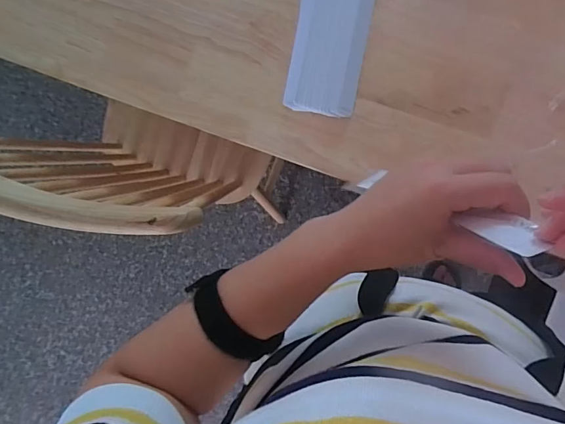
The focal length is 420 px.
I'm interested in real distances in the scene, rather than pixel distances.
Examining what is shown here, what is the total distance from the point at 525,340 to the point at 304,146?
1.124ft

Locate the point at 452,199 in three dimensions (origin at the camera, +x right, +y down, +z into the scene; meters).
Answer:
(0.103, -0.008, 0.251)

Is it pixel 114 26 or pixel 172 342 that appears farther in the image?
pixel 114 26

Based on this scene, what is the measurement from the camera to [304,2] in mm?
560

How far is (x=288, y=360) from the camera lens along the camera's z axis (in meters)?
0.376

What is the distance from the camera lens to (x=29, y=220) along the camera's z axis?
486 millimetres

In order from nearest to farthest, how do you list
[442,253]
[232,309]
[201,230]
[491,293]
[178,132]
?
1. [442,253]
2. [232,309]
3. [178,132]
4. [491,293]
5. [201,230]

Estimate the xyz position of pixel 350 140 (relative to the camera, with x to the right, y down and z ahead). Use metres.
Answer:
(0.092, -0.098, 0.567)

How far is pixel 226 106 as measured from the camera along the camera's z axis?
0.589 meters

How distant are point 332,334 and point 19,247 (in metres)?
1.411

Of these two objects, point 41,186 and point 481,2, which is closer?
point 481,2

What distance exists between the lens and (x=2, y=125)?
1.404 m

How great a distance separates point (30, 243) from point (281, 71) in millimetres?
1246

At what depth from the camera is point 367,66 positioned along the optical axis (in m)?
0.562

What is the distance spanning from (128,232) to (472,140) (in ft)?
1.437

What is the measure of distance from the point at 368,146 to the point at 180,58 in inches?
11.44

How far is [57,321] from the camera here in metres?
1.413

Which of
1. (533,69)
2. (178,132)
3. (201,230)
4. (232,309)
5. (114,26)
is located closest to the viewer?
(232,309)

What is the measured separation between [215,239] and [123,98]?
2.497 feet

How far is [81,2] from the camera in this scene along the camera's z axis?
24.17 inches

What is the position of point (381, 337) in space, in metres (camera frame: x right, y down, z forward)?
(0.081, 0.101, 0.343)

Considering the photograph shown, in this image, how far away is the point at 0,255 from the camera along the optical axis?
1480mm
